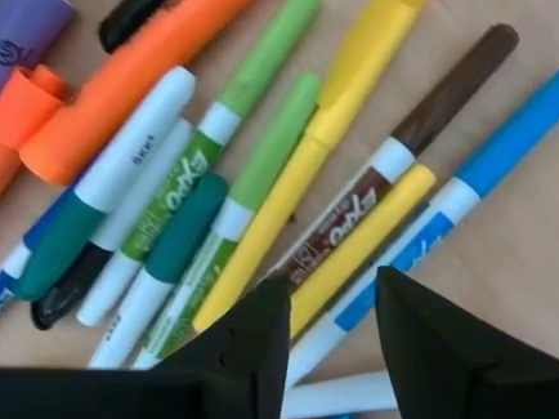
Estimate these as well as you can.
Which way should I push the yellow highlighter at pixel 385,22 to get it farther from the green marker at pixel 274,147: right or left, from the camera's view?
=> right
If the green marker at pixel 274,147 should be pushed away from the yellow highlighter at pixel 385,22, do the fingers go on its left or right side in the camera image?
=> right
